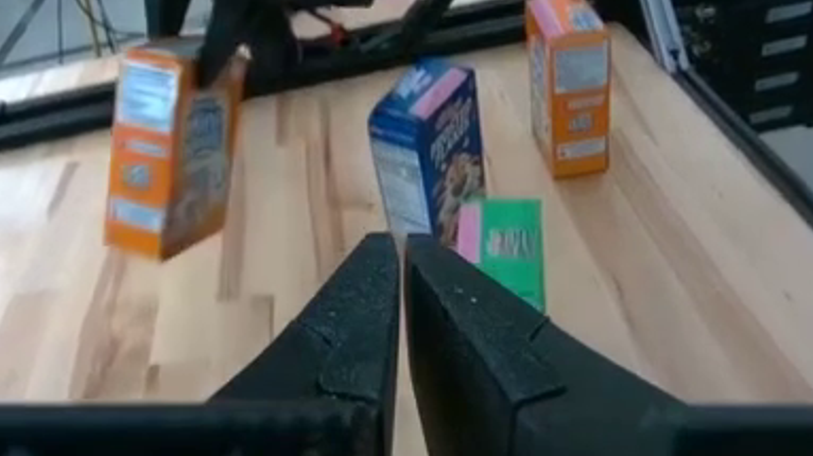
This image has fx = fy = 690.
How broad is the orange cereal box seen at (173, 145)? A rough figure will do. Don't use digits.
=> Eight centimetres
How long do you think the orange cereal box seen at (173, 145) is? A rough figure will do. Don't use digits.
=> Thirteen centimetres
how far away is the orange cereal box seen at (173, 145) from the pink strip seen at (451, 79)
A rough figure will do. Don't use digits.
=> Eighteen centimetres
